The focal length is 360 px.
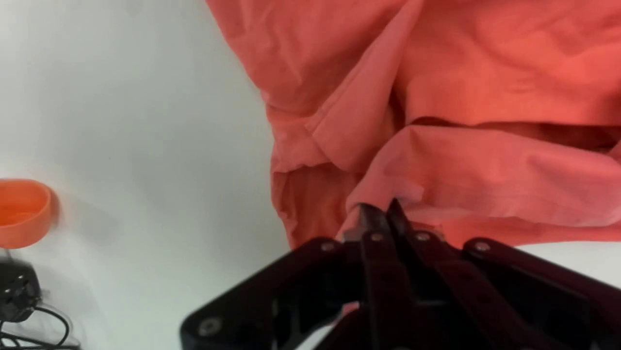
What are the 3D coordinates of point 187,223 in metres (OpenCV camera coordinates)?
(-0.118, 0.046, 0.335)

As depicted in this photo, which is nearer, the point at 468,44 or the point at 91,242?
the point at 468,44

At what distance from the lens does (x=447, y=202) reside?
0.186 metres

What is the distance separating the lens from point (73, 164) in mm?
328

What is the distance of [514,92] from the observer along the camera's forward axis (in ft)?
0.661

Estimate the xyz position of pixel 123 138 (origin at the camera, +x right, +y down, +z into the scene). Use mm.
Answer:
(-161, -31, 306)

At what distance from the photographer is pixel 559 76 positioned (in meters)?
0.197

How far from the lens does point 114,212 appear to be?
1.133 feet

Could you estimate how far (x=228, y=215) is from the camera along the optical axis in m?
0.322

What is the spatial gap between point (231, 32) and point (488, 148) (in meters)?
0.166

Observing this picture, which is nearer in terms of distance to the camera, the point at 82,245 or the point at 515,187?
the point at 515,187

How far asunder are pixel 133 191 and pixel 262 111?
0.154 m

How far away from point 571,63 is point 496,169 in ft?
0.253

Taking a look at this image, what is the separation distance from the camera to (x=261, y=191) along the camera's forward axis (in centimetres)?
30.4

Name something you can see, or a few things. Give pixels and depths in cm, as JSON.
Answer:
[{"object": "coral-red sweatshirt", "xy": [485, 175], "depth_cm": 17.9}]

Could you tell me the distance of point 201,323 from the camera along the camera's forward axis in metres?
0.087

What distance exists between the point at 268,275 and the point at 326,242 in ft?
0.081
